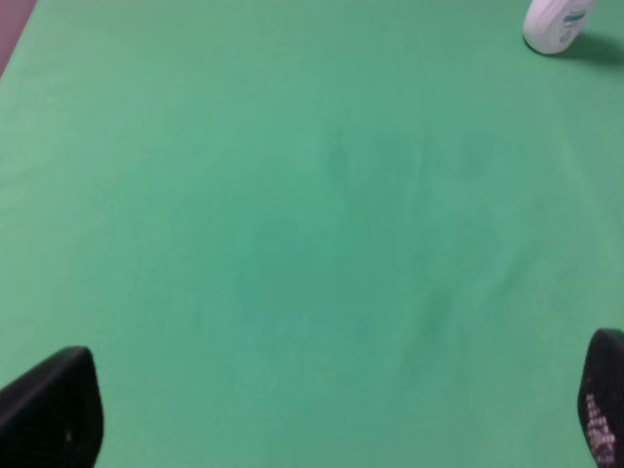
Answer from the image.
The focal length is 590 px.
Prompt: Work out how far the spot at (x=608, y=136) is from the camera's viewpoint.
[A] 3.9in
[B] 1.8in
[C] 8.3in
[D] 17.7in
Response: [D]

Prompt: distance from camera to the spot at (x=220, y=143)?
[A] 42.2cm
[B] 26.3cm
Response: [A]

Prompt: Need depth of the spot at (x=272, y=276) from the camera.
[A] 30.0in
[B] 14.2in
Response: [B]

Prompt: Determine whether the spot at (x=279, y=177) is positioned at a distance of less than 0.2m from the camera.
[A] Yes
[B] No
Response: [B]

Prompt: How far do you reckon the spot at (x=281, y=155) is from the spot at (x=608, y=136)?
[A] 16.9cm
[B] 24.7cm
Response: [B]

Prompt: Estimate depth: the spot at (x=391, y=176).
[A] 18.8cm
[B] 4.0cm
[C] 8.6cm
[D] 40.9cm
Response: [D]

